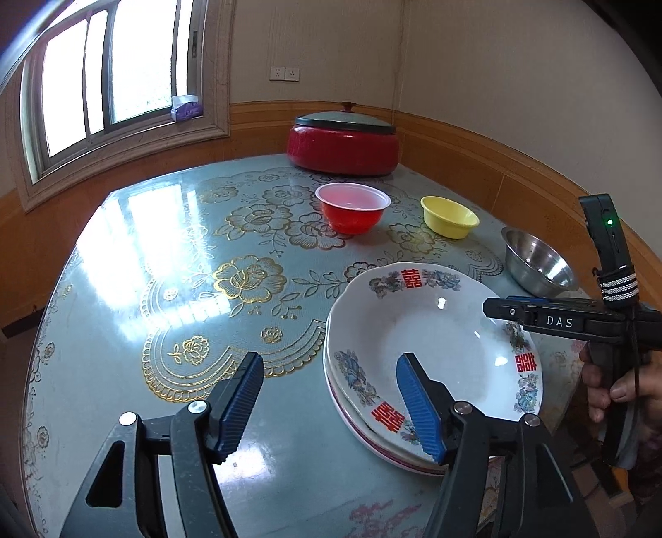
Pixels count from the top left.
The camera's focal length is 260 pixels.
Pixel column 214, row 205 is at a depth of 44.8 cm.
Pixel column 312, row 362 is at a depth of 22.4 cm.
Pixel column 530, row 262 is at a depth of 37.5 cm.
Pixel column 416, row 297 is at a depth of 24.7 cm.
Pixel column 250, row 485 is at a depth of 13.7 cm.
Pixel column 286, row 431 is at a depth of 17.4 cm.
